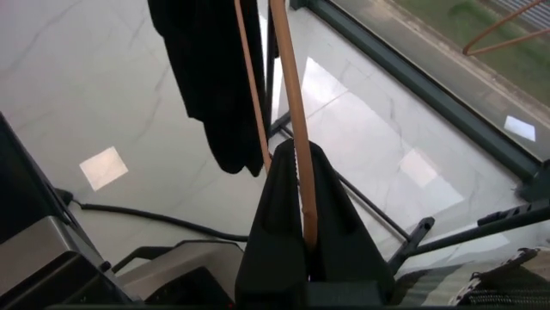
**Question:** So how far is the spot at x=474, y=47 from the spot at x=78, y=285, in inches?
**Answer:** 57.7 inches

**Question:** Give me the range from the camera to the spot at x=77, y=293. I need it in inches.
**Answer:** 11.2 inches

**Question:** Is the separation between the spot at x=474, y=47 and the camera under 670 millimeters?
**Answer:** no

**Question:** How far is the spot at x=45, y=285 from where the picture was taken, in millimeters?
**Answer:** 274 millimeters

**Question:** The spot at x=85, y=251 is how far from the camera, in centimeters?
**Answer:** 29.8 centimeters

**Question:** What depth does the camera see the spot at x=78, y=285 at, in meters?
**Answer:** 0.285 meters

